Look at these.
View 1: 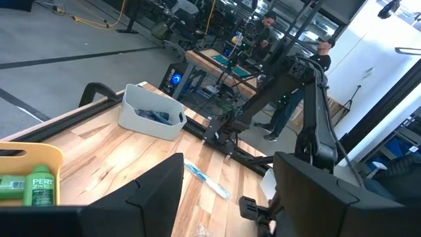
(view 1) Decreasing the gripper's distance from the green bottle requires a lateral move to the left.
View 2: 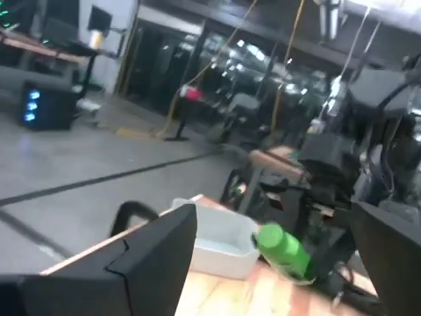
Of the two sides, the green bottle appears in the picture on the right.
